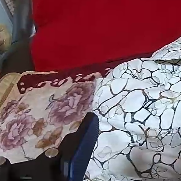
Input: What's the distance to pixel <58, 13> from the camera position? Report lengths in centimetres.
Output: 62.5 cm
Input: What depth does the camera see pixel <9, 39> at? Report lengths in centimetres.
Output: 79.6 cm
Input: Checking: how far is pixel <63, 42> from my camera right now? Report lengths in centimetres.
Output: 59.0 cm
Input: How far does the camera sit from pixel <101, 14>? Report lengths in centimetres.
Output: 49.7 cm
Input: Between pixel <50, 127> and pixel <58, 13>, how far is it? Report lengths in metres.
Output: 0.423 m
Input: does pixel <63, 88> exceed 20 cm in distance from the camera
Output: yes
